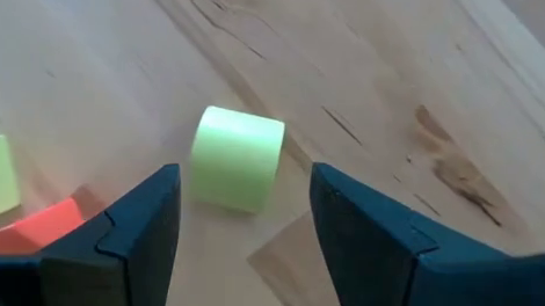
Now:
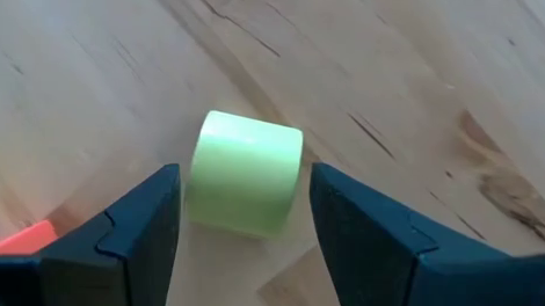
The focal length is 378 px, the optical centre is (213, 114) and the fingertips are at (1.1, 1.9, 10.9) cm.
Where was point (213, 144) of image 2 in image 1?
[210, 134]
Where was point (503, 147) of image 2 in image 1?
[455, 138]
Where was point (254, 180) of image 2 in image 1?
[242, 162]
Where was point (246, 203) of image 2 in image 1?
[236, 182]
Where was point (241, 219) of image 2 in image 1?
[232, 195]
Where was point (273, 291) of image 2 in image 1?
[260, 258]
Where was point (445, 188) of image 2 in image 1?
[406, 171]
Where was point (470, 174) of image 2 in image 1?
[426, 159]
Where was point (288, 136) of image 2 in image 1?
[272, 127]
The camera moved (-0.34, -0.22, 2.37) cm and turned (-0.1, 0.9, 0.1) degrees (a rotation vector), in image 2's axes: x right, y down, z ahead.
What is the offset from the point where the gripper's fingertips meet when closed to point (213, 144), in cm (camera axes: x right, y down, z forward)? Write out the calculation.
Match in image 1: (210, 134)
Lens distortion: small
With the camera's turn undone = (210, 134) rotated by (0.1, -0.9, -0.1) degrees = (204, 133)
Disparity in y = 133 - 144 = -11 px
Pixels from centre = 133 - 114 = 19 px
Depth = (focal length · move down - pixels from centre · move ahead) / disparity = (378 · (-0.22) - 19 · 2.37) / (-11) = (-83.16 - 45.03) / (-11) = -128.19 / (-11) = 11.7 cm
Right of the camera = (x - centre x) · depth / focal length = (213 - 213) · 11.7 / 378 = 0.0 cm
Down from the camera = (y - centre y) · depth / focal length = (144 - 114) · 11.7 / 378 = 0.9 cm
Offset = (right, down, depth) - fingertips = (0.0, 0.9, 11.7) - (1.1, 1.9, 10.9) = (-1.1, -1.0, 0.8) cm
If I closed now, would that point be between the fingertips? maybe
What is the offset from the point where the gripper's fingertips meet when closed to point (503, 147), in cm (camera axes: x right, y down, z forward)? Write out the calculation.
Match in image 1: (455, 138)
Lens distortion: small
With the camera's turn undone = (455, 138) rotated by (0.1, -0.9, -0.1) degrees = (447, 137)
Disparity in x = 447 - 503 = -56 px
Pixels from centre = 447 - 213 = 234 px
Depth = (focal length · move right - pixels from centre · move ahead) / disparity = (378 · (-0.34) - 234 · 2.37) / (-56) = (-128.52 - 554.58) / (-56) = -683.1 / (-56) = 12.2 cm
Right of the camera = (x - centre x) · depth / focal length = (503 - 213) · 12.2 / 378 = 9.4 cm
Down from the camera = (y - centre y) · depth / focal length = (147 - 114) · 12.2 / 378 = 1.1 cm
Offset = (right, down, depth) - fingertips = (9.4, 1.1, 12.2) - (1.1, 1.9, 10.9) = (8.3, -0.8, 1.3) cm
If I closed now, would that point be between the fingertips? no
